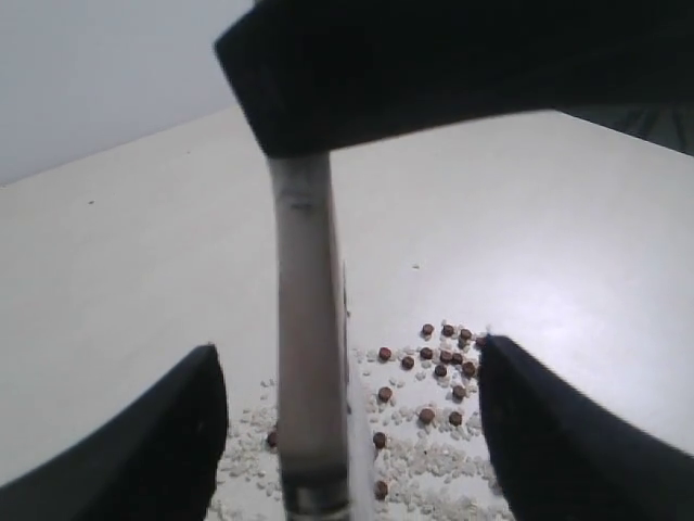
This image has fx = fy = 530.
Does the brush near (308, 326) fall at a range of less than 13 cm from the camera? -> Yes
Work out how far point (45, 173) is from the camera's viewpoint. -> I'd say 42.9 cm.
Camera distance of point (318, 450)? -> 8.6 cm.
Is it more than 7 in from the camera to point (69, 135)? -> Yes
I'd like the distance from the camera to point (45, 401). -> It's roughly 26.7 cm from the lens.
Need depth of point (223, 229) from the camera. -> It's 40.9 cm away.
